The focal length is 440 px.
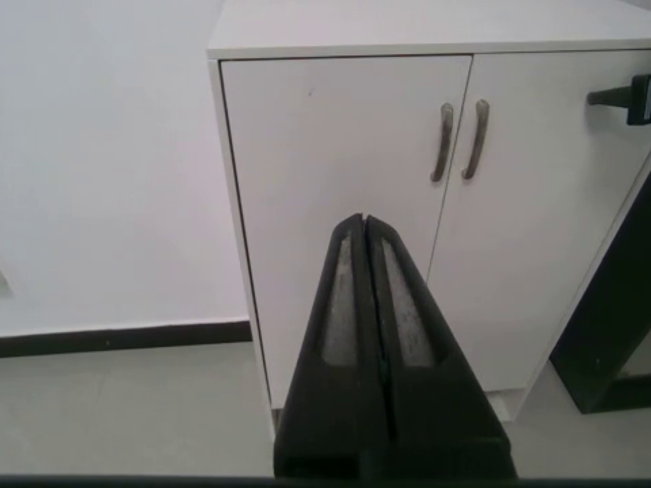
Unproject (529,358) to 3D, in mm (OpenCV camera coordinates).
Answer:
(346, 194, 746)

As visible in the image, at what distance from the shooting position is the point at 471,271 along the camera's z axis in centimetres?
59.8

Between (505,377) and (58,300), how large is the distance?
2.909 feet

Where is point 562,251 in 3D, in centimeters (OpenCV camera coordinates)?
(31.7, 1.0, 59.1)

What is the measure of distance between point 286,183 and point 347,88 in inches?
4.58

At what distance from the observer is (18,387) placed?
0.944 m

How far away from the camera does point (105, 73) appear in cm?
64.9

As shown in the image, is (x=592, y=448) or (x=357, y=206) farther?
(x=592, y=448)

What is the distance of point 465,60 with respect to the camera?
41.6 cm

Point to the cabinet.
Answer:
(330,176)

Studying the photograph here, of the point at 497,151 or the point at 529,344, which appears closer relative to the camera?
the point at 497,151

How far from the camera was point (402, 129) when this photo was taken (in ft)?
1.482

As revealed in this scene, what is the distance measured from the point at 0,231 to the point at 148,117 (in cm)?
37.1

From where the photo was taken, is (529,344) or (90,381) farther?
(90,381)

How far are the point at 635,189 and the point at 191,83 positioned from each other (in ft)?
2.012

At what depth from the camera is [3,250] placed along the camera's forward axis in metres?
0.823

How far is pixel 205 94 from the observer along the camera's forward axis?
671 mm

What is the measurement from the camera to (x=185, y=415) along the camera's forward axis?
900 mm
